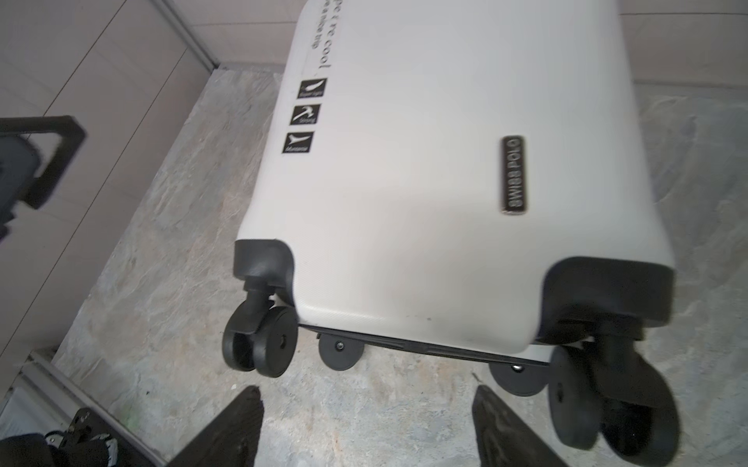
forward fingertip travel left to the black spinner wheel located at x=341, y=351:
19.0 centimeters
the black spinner wheel located at x=341, y=351 lateral position vs fingertips:
2.2 centimeters to the left
